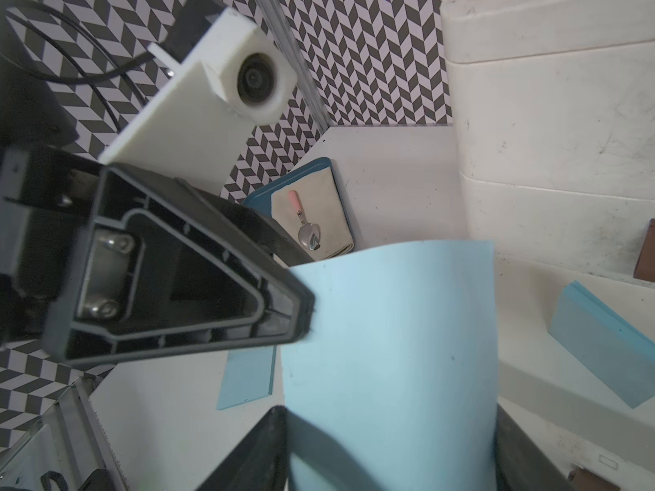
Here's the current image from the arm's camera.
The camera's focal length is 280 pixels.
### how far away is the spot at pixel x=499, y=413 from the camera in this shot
2.9 inches.

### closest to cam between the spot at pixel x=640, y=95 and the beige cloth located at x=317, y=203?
The spot at pixel x=640, y=95.

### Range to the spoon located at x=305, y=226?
19.2 inches.

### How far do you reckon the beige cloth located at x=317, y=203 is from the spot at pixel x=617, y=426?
18.2 inches.

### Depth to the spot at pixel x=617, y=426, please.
6.8 inches.

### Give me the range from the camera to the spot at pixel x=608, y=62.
4.2 inches.

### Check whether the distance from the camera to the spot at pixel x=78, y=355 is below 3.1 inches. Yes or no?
No.

